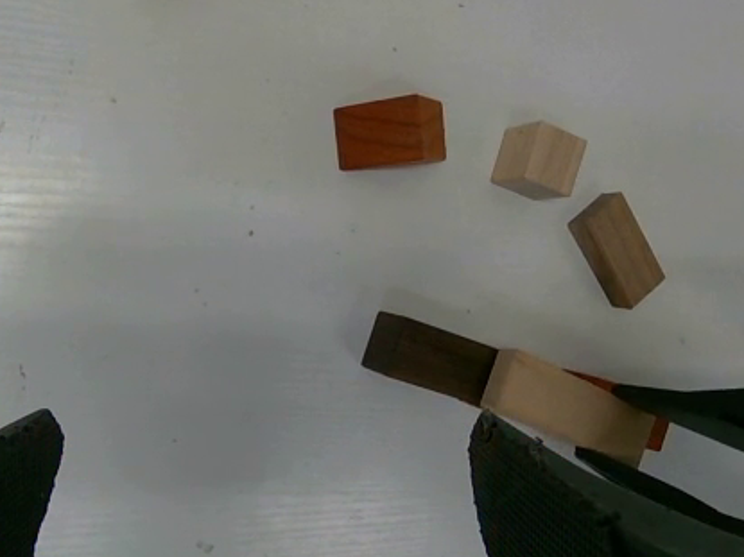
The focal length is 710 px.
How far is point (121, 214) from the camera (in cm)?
31.2
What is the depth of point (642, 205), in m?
0.40
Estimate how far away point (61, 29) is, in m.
0.29
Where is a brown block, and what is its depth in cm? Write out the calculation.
Position in the image: (542, 156)
Edges: (500, 148), (579, 173)
Apparent size = sqrt((579 - 500)^2 + (173 - 148)^2) = 83 px
Real size: about 4.1 cm
Depth = focal length * real size / apparent size = 710 * 4.1 / 83 = 35.1 cm
